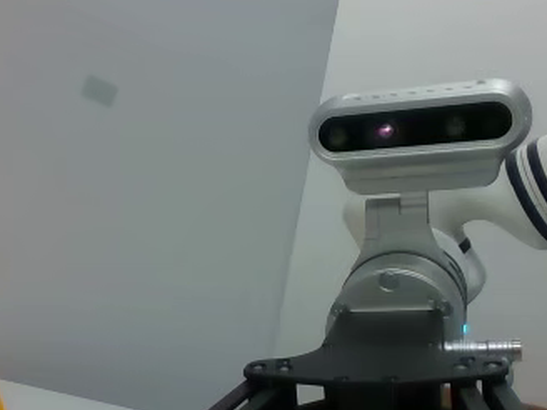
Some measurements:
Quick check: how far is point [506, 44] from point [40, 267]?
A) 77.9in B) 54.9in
A
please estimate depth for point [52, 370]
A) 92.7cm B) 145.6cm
A
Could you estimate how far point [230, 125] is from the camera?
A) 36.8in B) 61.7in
A
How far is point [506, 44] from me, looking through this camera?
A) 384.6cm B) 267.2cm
B
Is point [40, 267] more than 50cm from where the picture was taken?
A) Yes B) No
A
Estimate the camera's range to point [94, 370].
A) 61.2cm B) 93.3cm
B
